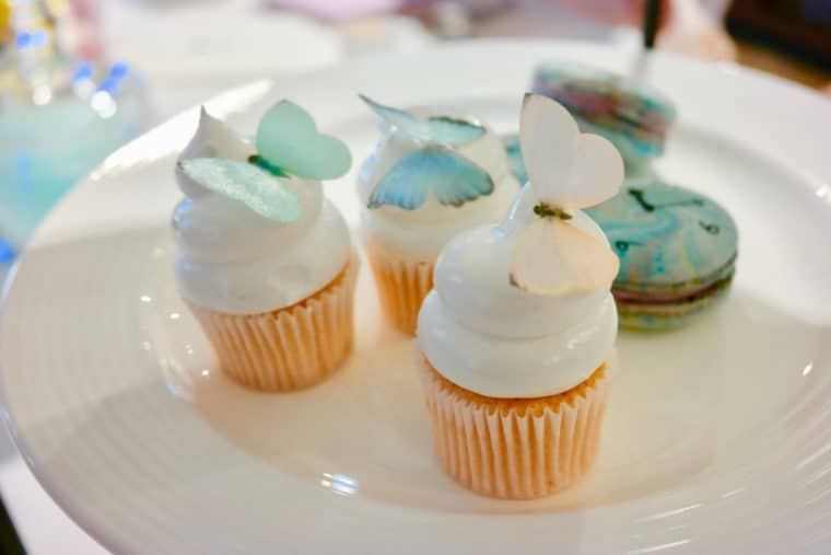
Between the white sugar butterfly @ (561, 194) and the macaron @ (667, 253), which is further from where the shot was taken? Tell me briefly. My answer is the macaron.
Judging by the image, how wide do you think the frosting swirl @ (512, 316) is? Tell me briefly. Around 4.4 cm across.
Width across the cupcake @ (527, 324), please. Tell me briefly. 4.1 cm or so.
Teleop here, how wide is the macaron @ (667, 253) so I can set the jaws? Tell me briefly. Best guess: 3.8 cm.
